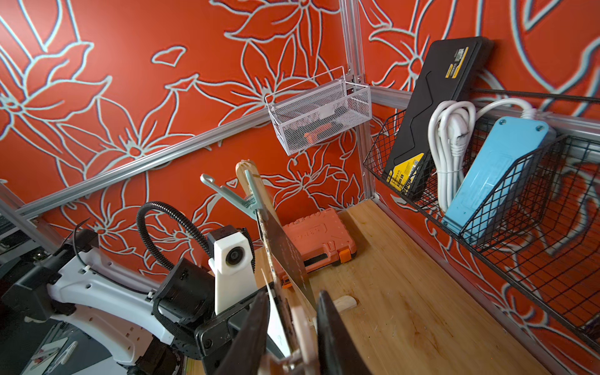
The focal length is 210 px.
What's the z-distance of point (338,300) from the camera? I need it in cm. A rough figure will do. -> 55
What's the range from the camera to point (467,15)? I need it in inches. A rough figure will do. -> 13
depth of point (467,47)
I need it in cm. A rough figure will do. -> 30
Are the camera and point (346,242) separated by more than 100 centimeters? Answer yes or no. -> no
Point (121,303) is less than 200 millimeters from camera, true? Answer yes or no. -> no
